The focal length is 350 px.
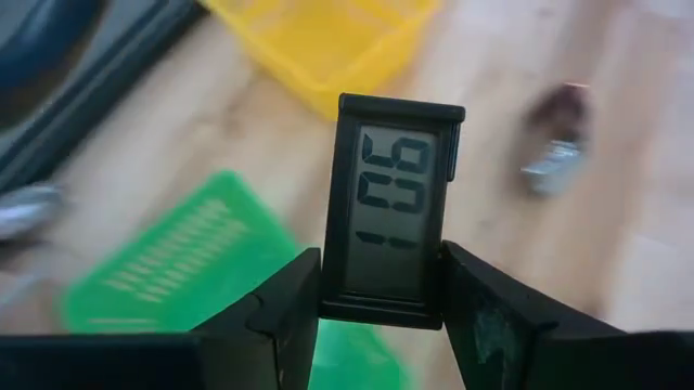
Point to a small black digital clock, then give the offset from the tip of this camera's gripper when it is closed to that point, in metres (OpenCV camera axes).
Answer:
[393,211], offset (0.002, -0.015, -0.015)

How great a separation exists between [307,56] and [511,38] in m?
0.176

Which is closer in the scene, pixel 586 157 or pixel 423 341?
pixel 423 341

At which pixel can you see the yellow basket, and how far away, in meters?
(326, 42), 0.314 meters

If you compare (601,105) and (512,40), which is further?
(512,40)

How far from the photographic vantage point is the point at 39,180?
0.918 feet

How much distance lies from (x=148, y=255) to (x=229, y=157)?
0.106 metres

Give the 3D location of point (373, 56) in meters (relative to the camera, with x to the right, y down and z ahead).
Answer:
(0.016, -0.091, 0.226)

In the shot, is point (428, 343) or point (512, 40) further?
point (512, 40)

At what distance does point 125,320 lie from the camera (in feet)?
0.656

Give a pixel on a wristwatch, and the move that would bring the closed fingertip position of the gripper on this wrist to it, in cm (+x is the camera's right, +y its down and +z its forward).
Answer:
(553, 148), offset (13.6, -5.4, 14.0)

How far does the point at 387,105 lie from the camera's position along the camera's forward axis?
9.3 centimetres

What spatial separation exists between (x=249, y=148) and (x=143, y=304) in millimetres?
133

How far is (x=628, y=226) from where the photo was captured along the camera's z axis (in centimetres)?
22.1

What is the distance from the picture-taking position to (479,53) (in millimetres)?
294

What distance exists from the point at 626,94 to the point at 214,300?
1.087 ft

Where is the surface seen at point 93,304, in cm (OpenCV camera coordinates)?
(-13.7, 5.7, 18.6)

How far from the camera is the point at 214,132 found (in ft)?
0.953

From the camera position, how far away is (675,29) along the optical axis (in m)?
0.281

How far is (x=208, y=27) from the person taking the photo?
13.59 inches
